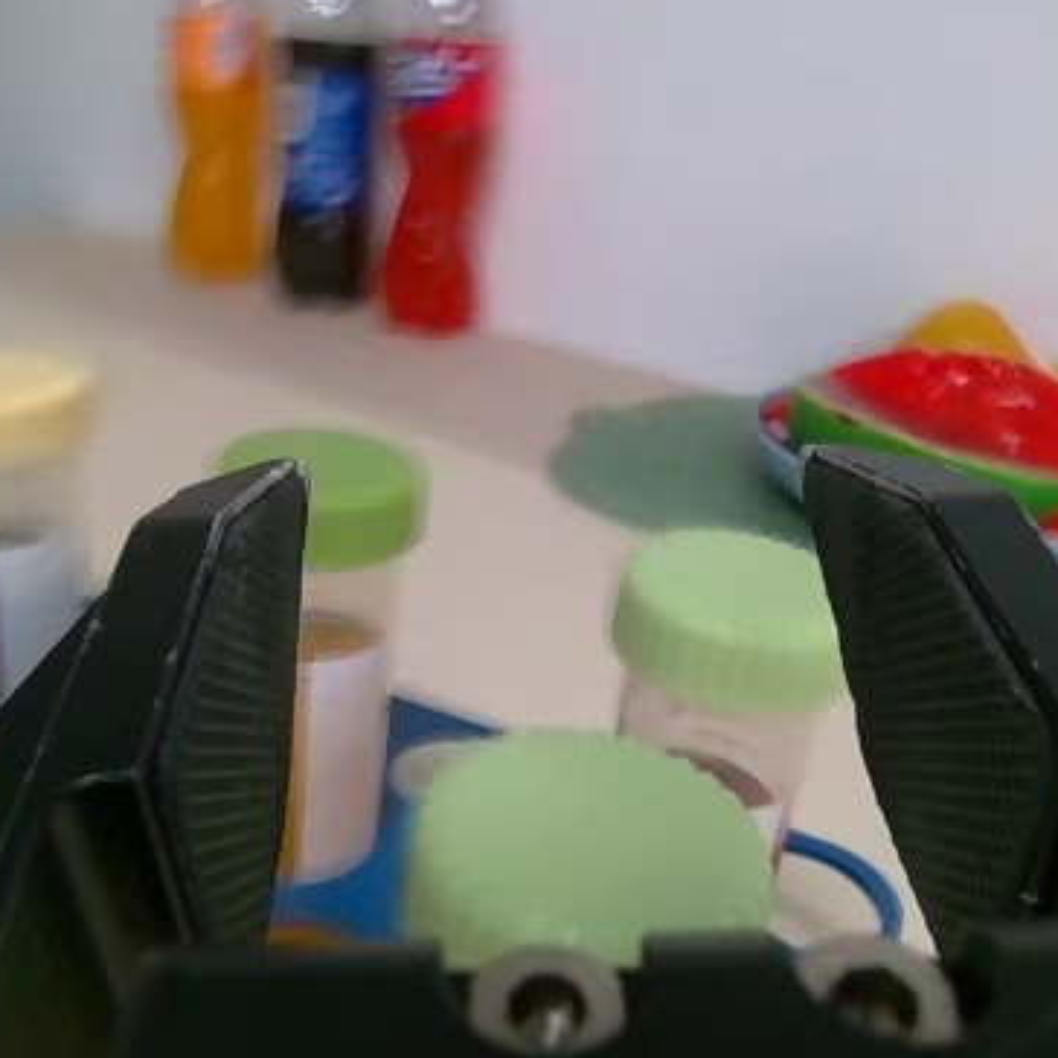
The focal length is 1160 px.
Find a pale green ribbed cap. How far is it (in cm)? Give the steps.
Location: (579, 841)
Edge pixels: (409, 853), (764, 846)
Size in the image = √((764 − 409)² + (853 − 846)²) = 355 px
Physical size ≈ 3.1 cm
Distance from the camera = focal length × physical size / size in the image = 1160 × 3.1 / 355 = 10.1 cm
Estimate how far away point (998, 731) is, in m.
0.069
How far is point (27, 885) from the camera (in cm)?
6.0
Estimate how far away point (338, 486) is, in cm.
18.1
